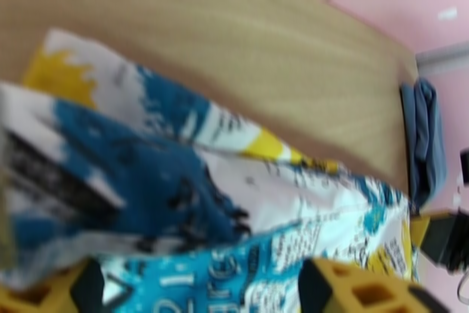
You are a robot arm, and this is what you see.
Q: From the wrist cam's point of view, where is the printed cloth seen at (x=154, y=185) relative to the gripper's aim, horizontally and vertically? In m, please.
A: 0.013 metres left, 0.029 metres up
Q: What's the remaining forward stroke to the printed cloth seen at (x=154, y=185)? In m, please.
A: 0.009 metres
